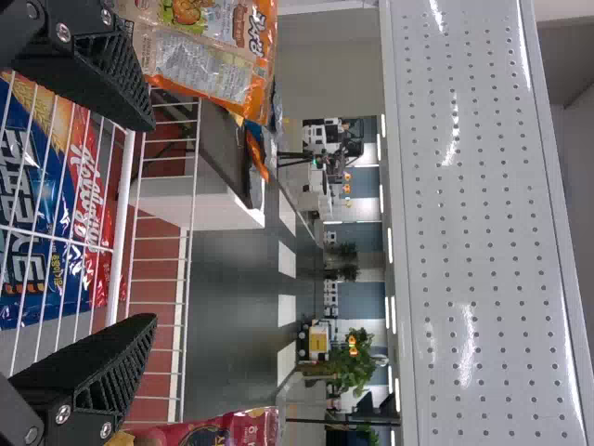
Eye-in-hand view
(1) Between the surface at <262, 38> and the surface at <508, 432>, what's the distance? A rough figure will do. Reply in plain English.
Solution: Around 53 centimeters, point to point.
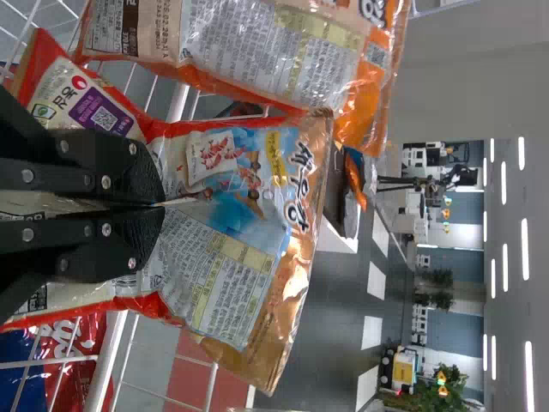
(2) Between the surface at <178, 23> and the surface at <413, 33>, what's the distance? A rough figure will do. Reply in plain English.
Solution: Around 156 centimeters, point to point.
